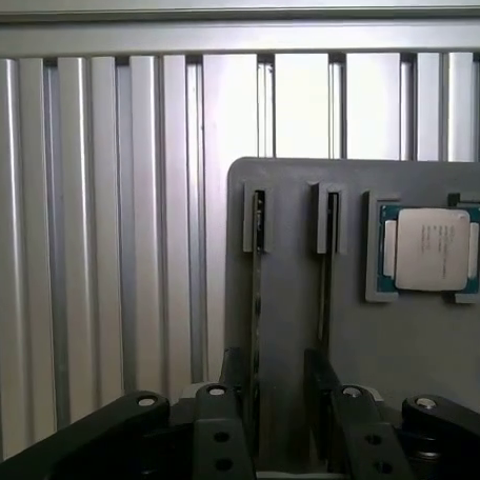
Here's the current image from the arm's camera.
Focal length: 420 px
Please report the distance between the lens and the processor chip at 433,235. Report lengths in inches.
Approximately 8.3 inches.
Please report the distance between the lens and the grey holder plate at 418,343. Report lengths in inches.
Approximately 9.0 inches.
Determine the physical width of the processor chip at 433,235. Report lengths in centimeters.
Looks like 3.8 centimeters.
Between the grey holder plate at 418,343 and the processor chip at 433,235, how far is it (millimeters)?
They're about 62 millimeters apart.
